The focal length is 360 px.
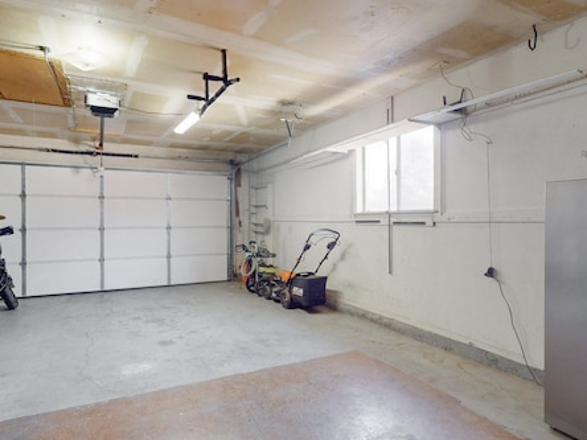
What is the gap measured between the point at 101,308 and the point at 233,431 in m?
3.99

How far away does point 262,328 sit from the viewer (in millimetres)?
4298

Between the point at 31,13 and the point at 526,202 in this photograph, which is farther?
the point at 526,202

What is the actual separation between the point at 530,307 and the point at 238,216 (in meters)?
5.82

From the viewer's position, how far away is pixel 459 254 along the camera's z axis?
11.9 ft

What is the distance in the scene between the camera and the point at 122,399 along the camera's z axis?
8.13 ft

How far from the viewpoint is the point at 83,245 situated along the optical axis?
637 cm

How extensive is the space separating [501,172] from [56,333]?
4.96 metres

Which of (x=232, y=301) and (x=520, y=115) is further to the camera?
(x=232, y=301)

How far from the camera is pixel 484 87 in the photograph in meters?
3.37

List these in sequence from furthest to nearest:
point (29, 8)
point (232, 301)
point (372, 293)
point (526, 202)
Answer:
point (232, 301)
point (372, 293)
point (526, 202)
point (29, 8)

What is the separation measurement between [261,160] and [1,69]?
4798mm

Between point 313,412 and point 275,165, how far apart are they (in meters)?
5.01

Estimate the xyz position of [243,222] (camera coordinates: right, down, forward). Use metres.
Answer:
(-1.15, 0.06, 7.95)

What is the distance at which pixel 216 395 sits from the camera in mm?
2582

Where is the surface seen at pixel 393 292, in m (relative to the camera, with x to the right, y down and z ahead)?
(1.16, 0.87, 4.37)

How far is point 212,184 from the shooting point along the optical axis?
7650 mm

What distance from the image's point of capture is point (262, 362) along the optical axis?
324 centimetres

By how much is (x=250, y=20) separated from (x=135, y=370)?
9.78ft

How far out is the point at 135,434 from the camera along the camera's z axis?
2.08 meters

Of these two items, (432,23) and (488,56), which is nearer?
(432,23)

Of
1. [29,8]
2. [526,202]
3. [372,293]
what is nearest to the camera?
[29,8]

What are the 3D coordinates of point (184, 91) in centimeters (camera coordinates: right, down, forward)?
(-125, -145, 395)
